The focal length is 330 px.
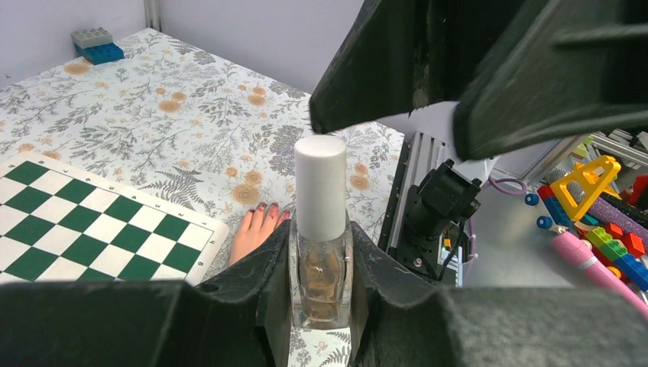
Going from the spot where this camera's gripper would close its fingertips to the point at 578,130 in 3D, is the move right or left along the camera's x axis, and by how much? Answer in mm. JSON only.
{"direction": "right", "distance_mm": 69}

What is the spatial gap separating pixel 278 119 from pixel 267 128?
1.72 inches

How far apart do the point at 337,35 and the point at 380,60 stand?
0.687m

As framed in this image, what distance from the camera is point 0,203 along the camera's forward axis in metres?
0.428

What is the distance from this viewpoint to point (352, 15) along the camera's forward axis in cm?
70.6

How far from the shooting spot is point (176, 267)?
432 mm

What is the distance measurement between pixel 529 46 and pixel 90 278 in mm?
485

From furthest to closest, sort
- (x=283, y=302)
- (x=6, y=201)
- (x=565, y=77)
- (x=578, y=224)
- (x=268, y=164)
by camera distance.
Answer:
1. (x=578, y=224)
2. (x=268, y=164)
3. (x=6, y=201)
4. (x=283, y=302)
5. (x=565, y=77)

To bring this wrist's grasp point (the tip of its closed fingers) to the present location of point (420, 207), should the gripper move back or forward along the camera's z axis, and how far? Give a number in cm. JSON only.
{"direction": "forward", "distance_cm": 39.7}

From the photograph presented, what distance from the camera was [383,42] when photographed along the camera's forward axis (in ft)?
0.393

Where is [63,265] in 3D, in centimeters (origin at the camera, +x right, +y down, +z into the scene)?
(-32.0, 9.6, 39.7)

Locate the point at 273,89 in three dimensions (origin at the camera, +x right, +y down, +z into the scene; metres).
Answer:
(-0.125, -0.232, 0.783)

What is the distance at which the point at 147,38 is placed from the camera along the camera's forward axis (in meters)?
0.791

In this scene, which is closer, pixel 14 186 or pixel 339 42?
pixel 14 186

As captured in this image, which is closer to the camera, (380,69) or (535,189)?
(380,69)

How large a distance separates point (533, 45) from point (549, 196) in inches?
30.53

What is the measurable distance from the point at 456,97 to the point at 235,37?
0.794 metres

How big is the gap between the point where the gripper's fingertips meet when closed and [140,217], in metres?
0.414

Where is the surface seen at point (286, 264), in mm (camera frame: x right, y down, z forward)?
(-13, 25, 107)

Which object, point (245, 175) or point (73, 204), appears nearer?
point (73, 204)

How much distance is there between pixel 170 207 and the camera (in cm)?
49.3

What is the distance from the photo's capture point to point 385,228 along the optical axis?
58.2 cm

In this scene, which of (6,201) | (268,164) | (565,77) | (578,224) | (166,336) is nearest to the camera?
(166,336)

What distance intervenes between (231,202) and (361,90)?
1.464 ft

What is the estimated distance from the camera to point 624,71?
9.2 centimetres

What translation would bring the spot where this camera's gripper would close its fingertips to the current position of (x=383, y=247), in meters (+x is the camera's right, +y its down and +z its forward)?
(0.100, 0.083, 0.403)

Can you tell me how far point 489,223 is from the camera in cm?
66.2
